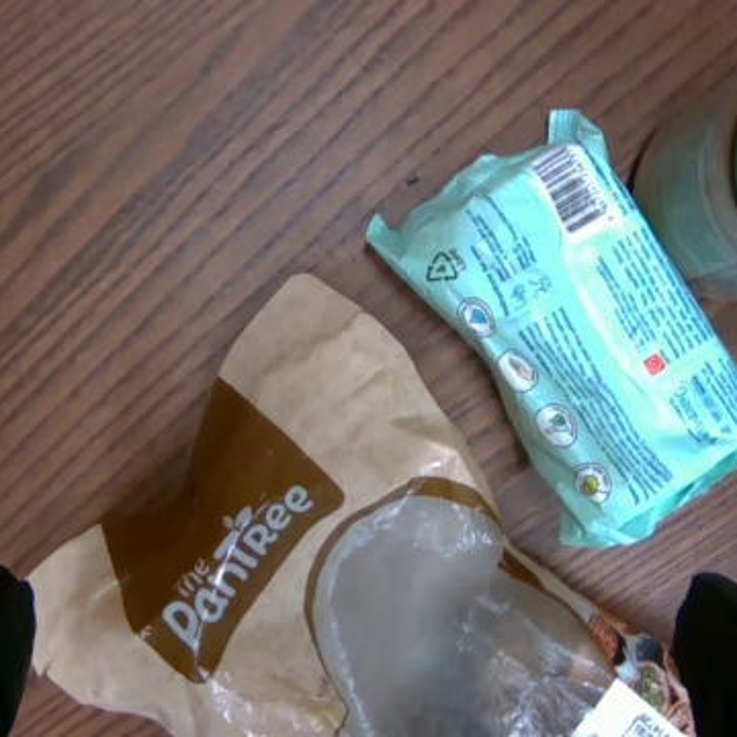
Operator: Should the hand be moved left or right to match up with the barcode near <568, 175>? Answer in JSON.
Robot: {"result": "right"}
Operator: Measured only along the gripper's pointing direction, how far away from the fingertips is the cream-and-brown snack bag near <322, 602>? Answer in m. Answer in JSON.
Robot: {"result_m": 0.085}
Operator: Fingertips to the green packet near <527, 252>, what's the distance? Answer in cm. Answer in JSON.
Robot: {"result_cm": 13.5}
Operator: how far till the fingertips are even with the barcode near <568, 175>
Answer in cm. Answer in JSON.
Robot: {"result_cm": 13.6}
